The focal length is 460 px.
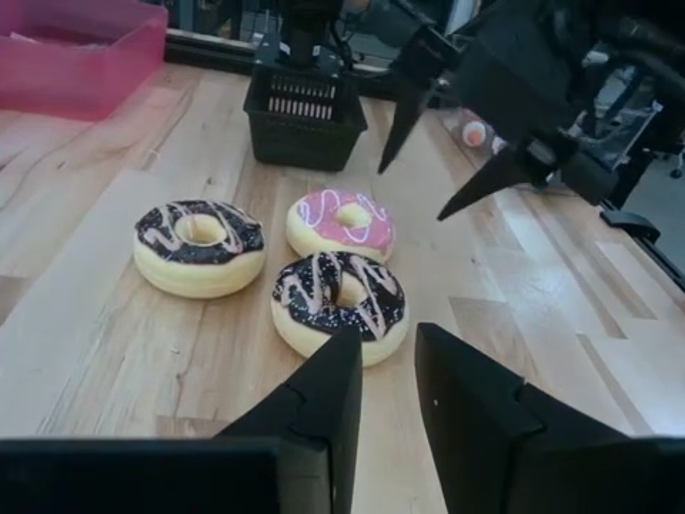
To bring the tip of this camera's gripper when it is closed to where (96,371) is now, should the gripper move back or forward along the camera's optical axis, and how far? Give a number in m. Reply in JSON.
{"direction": "forward", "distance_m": 0.124}

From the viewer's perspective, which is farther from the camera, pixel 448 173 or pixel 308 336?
pixel 448 173

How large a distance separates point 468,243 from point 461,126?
0.850ft

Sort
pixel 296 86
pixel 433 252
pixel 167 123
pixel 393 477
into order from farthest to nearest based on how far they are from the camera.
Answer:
1. pixel 296 86
2. pixel 167 123
3. pixel 433 252
4. pixel 393 477

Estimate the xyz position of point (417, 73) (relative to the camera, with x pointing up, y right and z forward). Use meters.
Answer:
(0.112, 0.046, 0.282)

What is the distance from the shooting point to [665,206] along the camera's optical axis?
2.867 metres

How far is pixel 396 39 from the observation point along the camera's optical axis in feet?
0.889

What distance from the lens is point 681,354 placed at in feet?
1.075

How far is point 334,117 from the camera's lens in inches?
21.72

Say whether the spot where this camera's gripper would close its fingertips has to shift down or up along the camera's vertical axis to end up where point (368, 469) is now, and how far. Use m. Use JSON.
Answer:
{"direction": "down", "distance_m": 0.080}

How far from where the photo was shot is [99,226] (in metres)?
0.328

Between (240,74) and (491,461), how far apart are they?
0.685 meters

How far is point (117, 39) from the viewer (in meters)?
0.634

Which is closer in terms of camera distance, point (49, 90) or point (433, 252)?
point (433, 252)

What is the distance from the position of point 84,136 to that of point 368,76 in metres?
0.411

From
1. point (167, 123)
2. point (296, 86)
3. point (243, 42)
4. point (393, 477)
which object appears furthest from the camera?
point (243, 42)

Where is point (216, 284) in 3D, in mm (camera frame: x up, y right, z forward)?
(-17, -75, 276)

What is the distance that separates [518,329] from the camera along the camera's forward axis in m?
0.319

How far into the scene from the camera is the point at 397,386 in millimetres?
260

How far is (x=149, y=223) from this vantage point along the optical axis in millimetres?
289

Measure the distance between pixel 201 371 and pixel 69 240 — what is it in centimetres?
14.5

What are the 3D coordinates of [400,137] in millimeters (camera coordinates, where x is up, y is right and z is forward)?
(81, 40, 316)

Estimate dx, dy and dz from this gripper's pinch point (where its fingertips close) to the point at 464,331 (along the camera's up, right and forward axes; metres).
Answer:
(-0.030, 0.070, 0.199)

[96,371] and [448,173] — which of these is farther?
[448,173]

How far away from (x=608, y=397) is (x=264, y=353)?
0.213m

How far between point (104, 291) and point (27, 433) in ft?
0.311

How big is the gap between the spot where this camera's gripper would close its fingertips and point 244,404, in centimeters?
14.9
